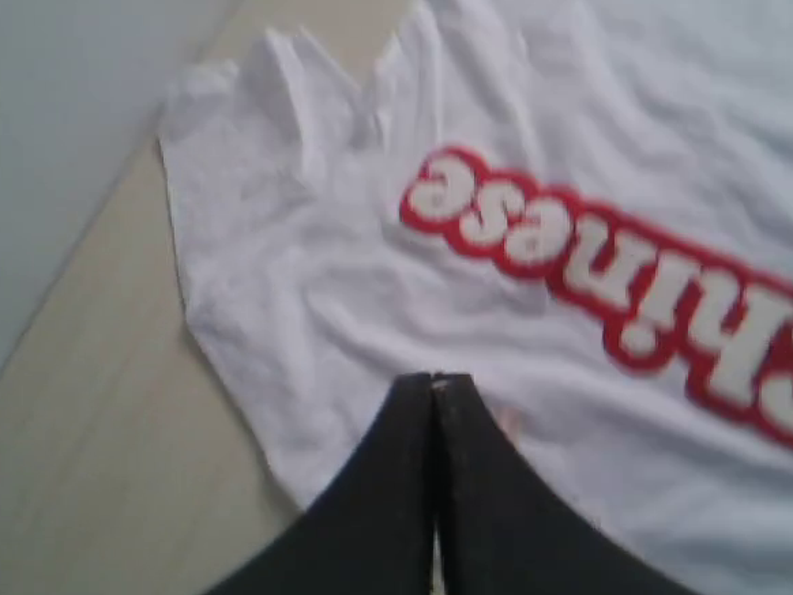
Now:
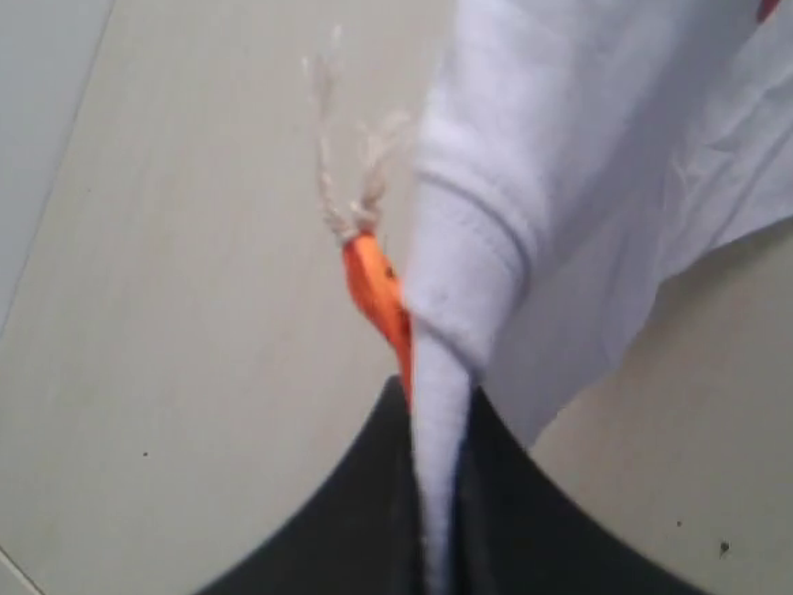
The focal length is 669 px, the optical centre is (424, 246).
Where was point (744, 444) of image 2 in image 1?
out of view
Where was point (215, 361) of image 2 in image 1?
out of view
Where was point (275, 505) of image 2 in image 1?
out of view
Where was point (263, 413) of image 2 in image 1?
out of view
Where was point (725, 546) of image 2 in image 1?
out of view
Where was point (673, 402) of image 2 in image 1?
out of view
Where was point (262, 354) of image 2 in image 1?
out of view
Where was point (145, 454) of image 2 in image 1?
out of view
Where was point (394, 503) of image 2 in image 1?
on the gripper
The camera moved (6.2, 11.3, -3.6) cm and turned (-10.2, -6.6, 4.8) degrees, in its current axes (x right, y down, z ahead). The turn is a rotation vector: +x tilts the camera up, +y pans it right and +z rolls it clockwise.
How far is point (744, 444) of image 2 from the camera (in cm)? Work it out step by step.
Match in image 1: out of view, so can't triangulate
Estimated depth ~ 35.6 cm
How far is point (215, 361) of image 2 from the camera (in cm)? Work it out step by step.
Match in image 1: out of view, so can't triangulate
Estimated depth ~ 51.6 cm
